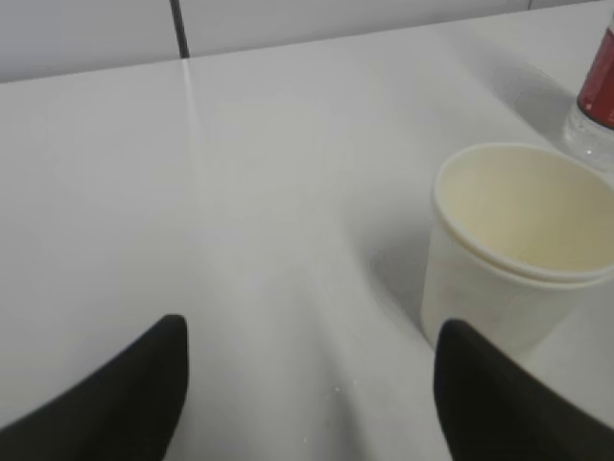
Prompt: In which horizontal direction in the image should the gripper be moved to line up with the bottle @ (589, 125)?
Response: right

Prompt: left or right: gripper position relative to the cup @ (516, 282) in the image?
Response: left

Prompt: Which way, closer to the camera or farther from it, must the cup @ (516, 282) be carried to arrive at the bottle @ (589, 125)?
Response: farther

